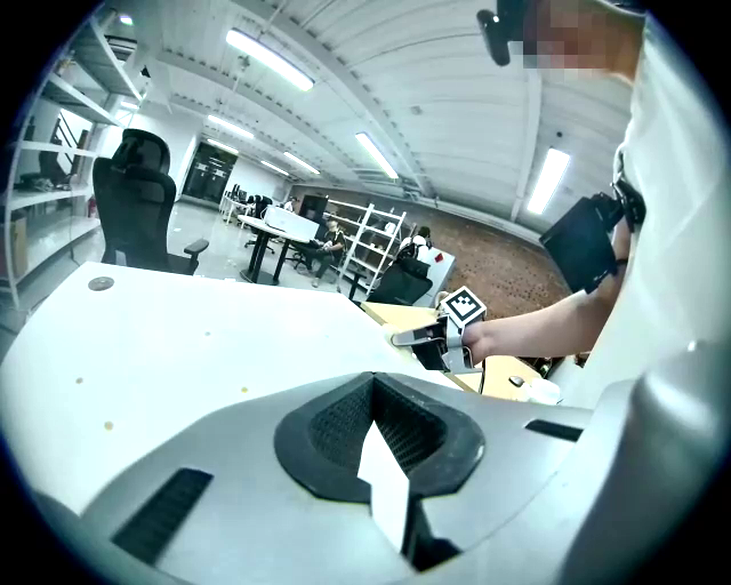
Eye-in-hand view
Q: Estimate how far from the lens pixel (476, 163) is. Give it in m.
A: 2.07 metres.
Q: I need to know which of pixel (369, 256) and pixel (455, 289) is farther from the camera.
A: Pixel (369, 256).
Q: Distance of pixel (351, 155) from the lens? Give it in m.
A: 3.60 metres.
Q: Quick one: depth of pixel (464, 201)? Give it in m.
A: 3.40 metres.
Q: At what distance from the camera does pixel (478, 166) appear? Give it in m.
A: 2.11 metres.
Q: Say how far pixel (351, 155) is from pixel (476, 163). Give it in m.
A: 2.92 metres.
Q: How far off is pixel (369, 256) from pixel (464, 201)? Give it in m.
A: 2.58 metres.
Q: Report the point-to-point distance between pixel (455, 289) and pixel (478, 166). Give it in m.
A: 2.33 metres.
